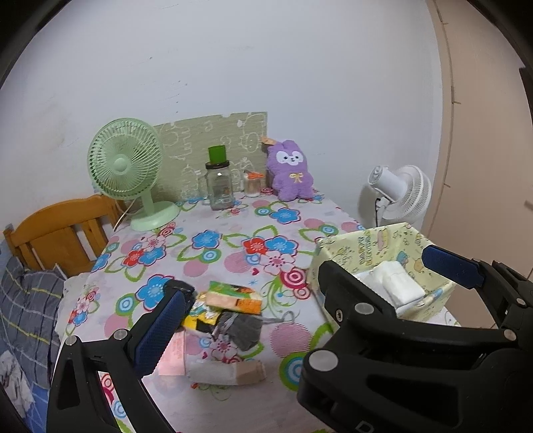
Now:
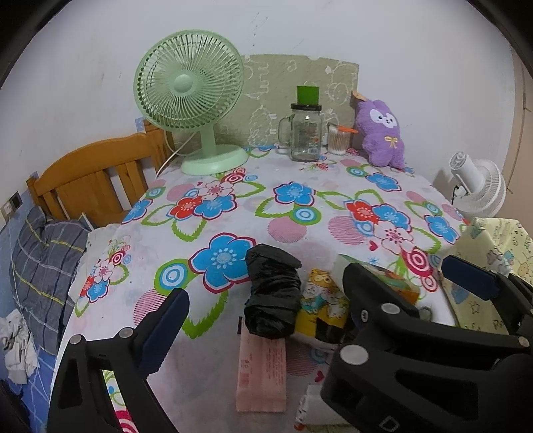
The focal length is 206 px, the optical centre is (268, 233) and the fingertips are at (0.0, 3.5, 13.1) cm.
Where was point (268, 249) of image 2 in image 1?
[174, 282]
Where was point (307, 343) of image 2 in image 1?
[195, 334]
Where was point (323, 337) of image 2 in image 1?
[200, 329]
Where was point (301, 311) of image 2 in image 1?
[188, 315]
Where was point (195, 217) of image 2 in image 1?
[139, 265]
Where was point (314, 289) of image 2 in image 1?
[198, 303]
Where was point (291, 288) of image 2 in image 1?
[187, 303]
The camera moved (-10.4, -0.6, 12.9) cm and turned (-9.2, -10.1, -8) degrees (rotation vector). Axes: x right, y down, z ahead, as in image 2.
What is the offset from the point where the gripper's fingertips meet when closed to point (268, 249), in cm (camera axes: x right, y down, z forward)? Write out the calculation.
Match in image 1: (174, 282)
Lens distortion: too large to triangulate
Estimated depth ≈ 20.7 cm
Right of the camera = (x - centre x) · depth / focal length = (268 - 268) · 20.7 / 206 = 0.0 cm
Down from the camera = (y - centre y) · depth / focal length = (249 - 233) · 20.7 / 206 = 1.6 cm
From the fingertips = (right, down, depth) - fingertips = (0.0, 1.6, 20.7) - (0.0, 3.5, 13.1) = (0.0, -1.9, 7.6) cm
If I closed now, would that point be between the fingertips? no
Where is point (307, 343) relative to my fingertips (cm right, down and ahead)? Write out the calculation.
Match in image 1: (195, 334)
Lens distortion: too large to triangulate
Estimated depth ≈ 15.4 cm
Right of the camera ≈ 3.3 cm
Down from the camera ≈ 9.4 cm
From the fingertips = (right, down, depth) - fingertips = (3.3, 9.4, 15.4) - (0.0, 3.5, 13.1) = (3.3, 5.9, 2.3) cm
If I closed now, would that point be between the fingertips? no
